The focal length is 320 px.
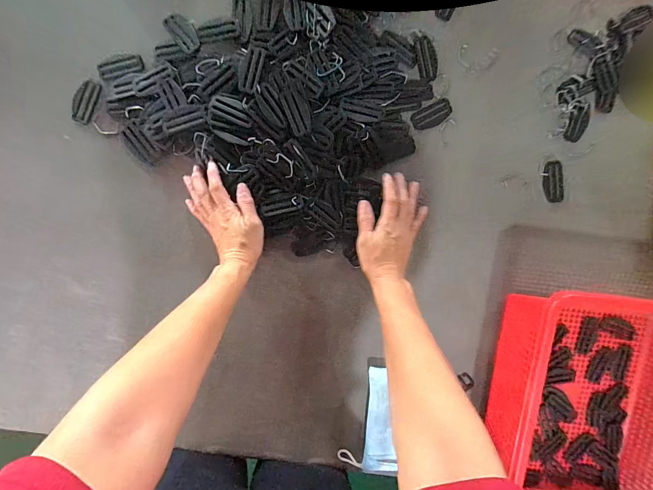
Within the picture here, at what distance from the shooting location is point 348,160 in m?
0.445

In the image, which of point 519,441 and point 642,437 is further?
point 642,437

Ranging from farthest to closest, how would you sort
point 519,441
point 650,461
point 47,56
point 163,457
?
point 650,461 > point 47,56 > point 519,441 > point 163,457

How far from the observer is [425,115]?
45.5cm

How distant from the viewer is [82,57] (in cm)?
43.6

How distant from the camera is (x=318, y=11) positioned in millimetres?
426

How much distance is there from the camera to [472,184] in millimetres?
472

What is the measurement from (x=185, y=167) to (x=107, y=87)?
0.497 ft

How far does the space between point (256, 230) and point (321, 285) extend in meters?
0.137

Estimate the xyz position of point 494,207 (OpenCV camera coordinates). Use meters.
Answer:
(0.247, -0.055, 0.471)

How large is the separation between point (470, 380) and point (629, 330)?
10.10 inches

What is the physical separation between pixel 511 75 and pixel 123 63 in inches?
21.41

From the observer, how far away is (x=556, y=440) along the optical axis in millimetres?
524

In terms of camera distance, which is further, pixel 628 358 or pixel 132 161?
pixel 628 358

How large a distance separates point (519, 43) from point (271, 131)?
14.52 inches

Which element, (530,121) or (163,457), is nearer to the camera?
(163,457)

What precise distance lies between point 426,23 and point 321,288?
0.403m

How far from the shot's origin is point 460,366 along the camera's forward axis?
49.9 centimetres

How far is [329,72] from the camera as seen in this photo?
1.390 ft

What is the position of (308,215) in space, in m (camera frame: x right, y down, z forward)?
(-0.026, -0.042, 0.458)

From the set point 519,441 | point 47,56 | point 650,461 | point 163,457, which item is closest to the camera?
point 163,457

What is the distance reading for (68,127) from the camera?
44.5 centimetres

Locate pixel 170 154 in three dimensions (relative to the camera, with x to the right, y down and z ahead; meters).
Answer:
(-0.215, -0.125, 0.441)
